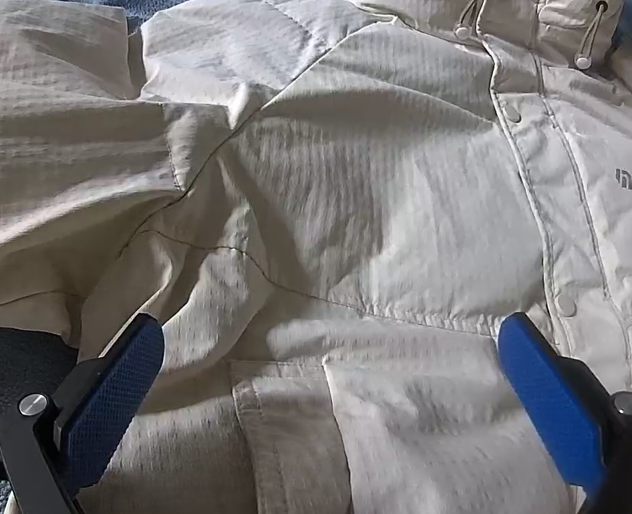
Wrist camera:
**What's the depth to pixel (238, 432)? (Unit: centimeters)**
12

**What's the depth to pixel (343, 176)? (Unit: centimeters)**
20

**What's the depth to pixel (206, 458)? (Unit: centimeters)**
11

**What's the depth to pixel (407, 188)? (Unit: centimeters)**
22

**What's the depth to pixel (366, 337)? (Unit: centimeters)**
17

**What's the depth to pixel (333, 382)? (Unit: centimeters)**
15

